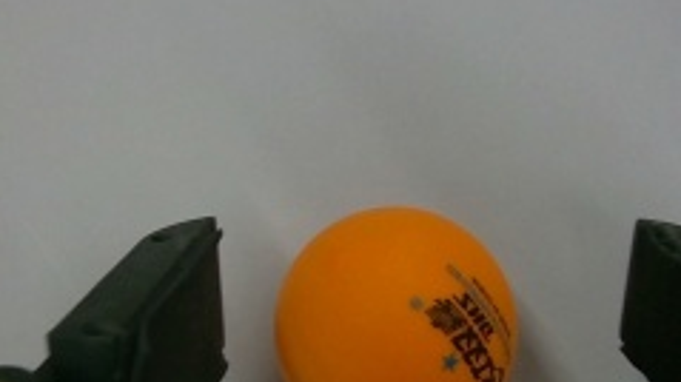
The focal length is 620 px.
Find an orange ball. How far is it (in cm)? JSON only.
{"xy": [397, 326], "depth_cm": 8.5}
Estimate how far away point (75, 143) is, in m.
0.133
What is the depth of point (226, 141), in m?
0.135
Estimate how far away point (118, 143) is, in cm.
13.3
